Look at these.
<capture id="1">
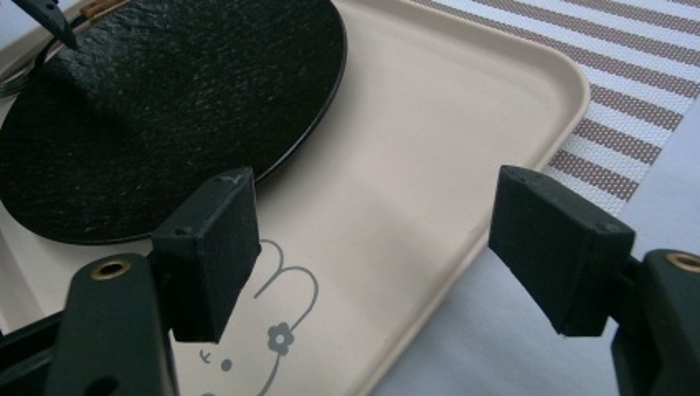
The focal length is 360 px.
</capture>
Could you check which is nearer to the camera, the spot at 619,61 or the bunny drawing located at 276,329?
bunny drawing located at 276,329
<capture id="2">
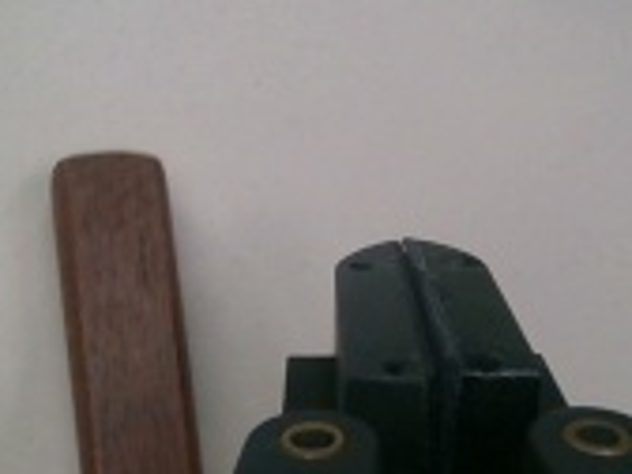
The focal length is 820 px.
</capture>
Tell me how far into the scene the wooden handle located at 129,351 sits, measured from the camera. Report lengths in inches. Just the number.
4.3
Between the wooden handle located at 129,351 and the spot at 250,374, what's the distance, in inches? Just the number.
0.8
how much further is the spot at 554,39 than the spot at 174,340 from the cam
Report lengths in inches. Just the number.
2.2
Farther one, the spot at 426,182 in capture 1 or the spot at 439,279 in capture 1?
spot at 426,182 in capture 1
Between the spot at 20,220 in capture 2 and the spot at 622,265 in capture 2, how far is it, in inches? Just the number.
4.0
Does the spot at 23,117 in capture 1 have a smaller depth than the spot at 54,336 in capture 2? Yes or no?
no
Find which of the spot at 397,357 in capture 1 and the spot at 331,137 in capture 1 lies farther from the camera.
spot at 331,137 in capture 1
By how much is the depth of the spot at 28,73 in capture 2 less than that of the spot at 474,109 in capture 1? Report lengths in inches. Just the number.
2.0
